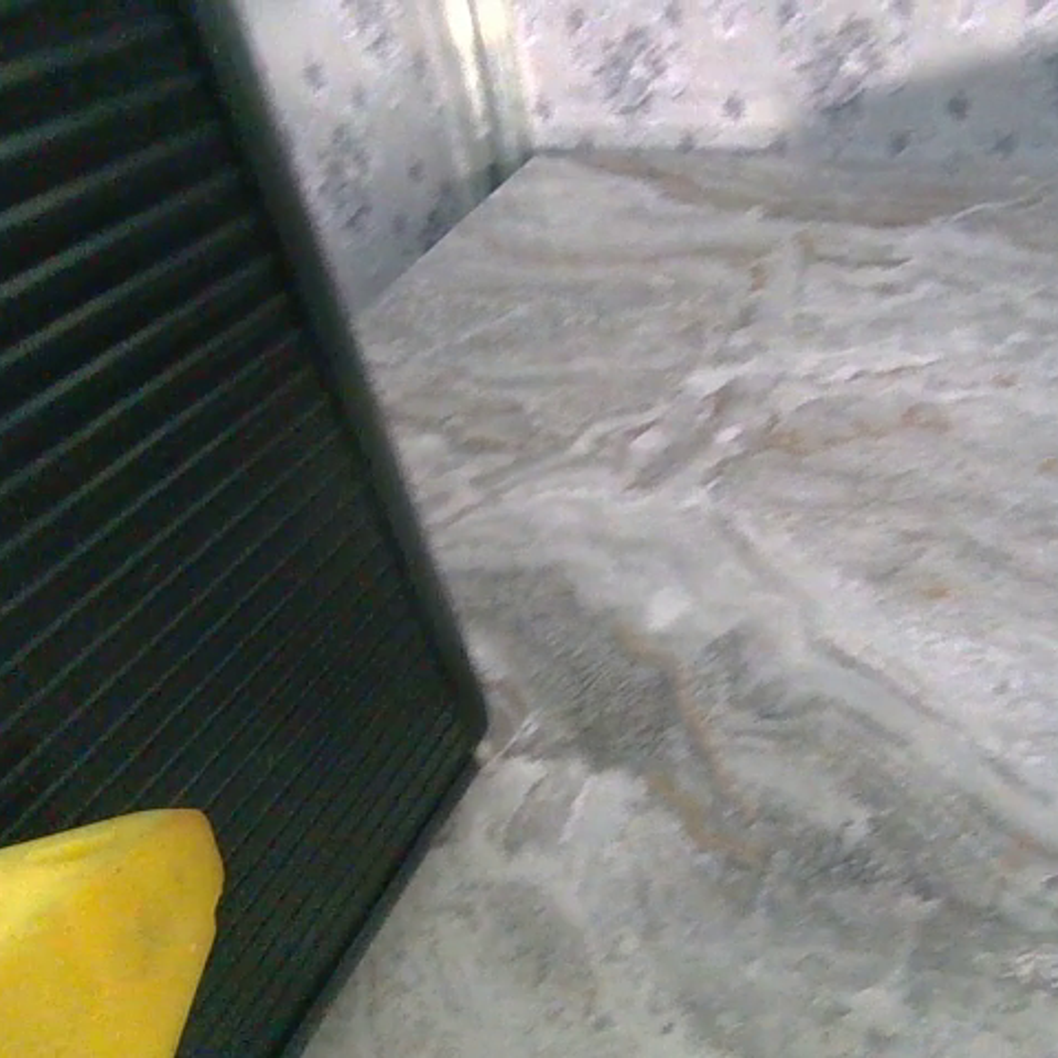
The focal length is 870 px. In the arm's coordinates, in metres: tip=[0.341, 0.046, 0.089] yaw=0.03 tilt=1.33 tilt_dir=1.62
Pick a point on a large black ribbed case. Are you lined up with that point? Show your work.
Large black ribbed case: pixel (181, 605)
Where the gripper would land if lowered straight down: below the image
Error right in the image ≈ -0.056 m
Error up in the image ≈ 0.026 m
Image right, in the arm's axes = (cos(yaw), sin(yaw)) = (cos(0.03), sin(0.03)) = (1.000, 0.030)
Image up, in the arm's axes = (-sin(yaw), cos(yaw)) = (-0.030, 1.000)
Move = error right × image right + error up × image up = -0.056 × (1.000, 0.030) + 0.026 × (-0.030, 1.000) = (-0.057, 0.024) m
Target = tip + move = (0.341, 0.046) + (-0.057, 0.024) = (0.284, 0.070) m
Distance to move = √((-0.057)² + 0.024²) = 0.062 m
Lined up (within 0.02 m)? 0.062 ≥ 0.02, so no
